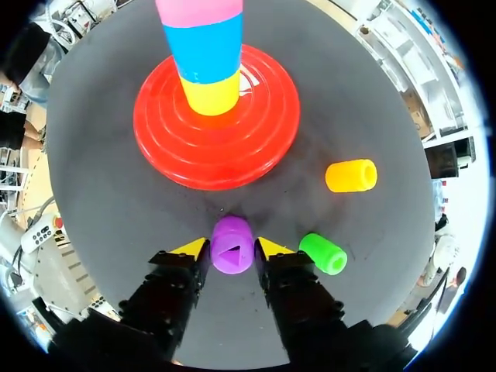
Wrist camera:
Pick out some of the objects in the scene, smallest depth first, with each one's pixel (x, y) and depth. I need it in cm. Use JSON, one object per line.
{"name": "green plastic cylinder", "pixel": [327, 256], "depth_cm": 10.9}
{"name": "yellow plastic cylinder", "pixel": [216, 98], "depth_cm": 11.2}
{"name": "yellow plastic cylinder", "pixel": [354, 175], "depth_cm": 11.8}
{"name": "red round plastic base", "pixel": [233, 149], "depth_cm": 13.5}

